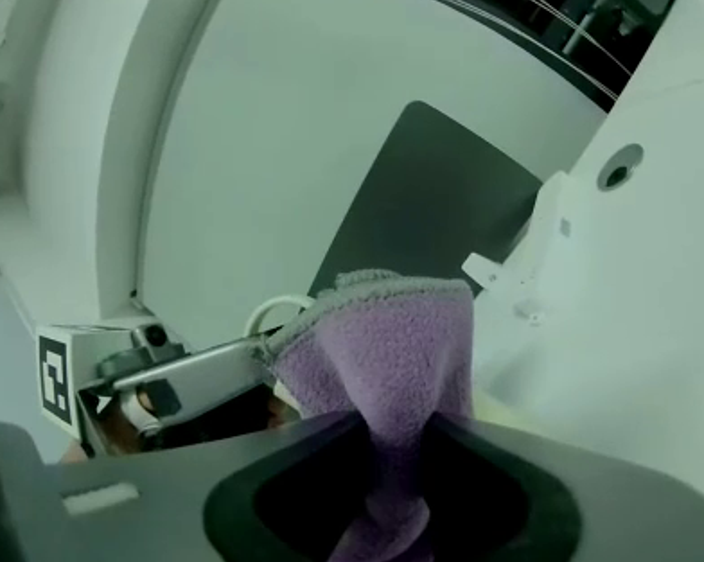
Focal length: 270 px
distance from camera to point (475, 157): 33.8 cm
depth of point (568, 103): 39.2 cm
point (320, 209) depth beyond point (624, 101): 43.2 cm
